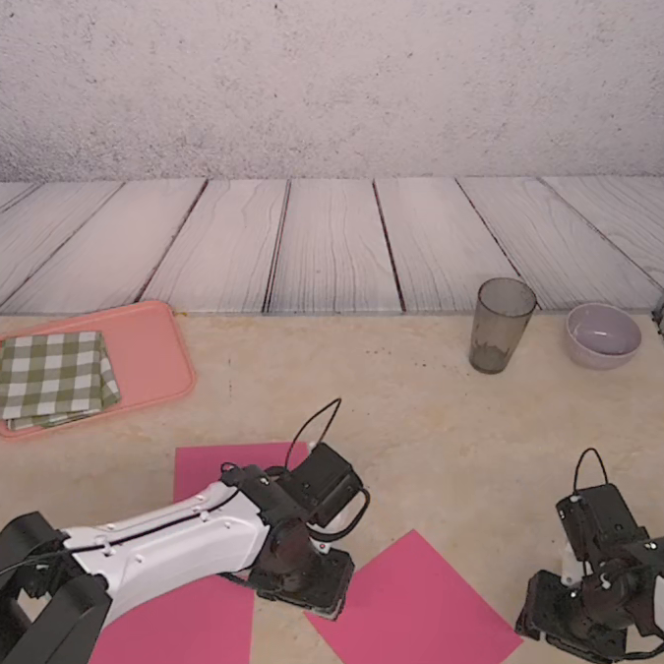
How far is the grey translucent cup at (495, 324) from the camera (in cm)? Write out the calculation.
Physical size ≈ 14.8 cm
Endpoints: (476, 369), (514, 278)
Apparent size = sqrt((514 - 476)^2 + (369 - 278)^2) = 99 px
Focal length ≈ 740 px
Depth = focal length * physical size / apparent size = 740 * 14.8 / 99 = 110.6 cm
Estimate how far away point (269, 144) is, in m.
1.044
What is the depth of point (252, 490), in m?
0.648
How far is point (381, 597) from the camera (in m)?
0.963
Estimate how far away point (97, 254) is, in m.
1.187
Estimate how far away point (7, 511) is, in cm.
101.5
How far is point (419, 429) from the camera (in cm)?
109.8
